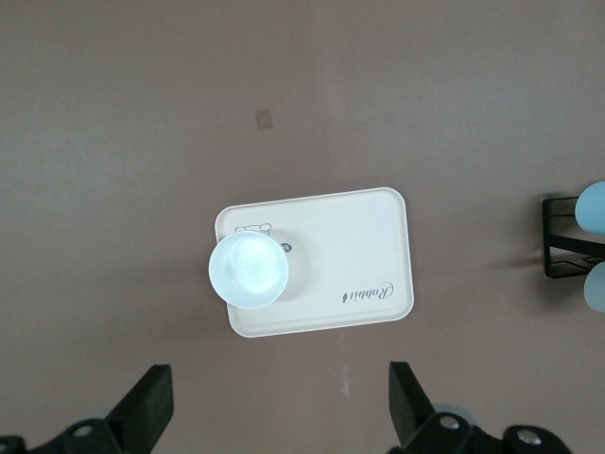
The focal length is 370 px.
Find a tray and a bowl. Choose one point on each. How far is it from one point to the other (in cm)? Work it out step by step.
Tray: at (359, 236), depth ≈ 59.3 cm
Bowl: at (248, 270), depth ≈ 58.5 cm
Gap in the image plane ≈ 18.7 cm
Depth gap = 59.3 - 58.5 = 0.8 cm
Straight-line distance = sqrt(gap in the image plane^2 + depth gap^2) = sqrt(18.7^2 + 0.8^2) = 18.7 cm
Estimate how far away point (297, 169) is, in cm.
58.2
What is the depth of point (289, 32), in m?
0.556
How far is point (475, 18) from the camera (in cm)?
55.3
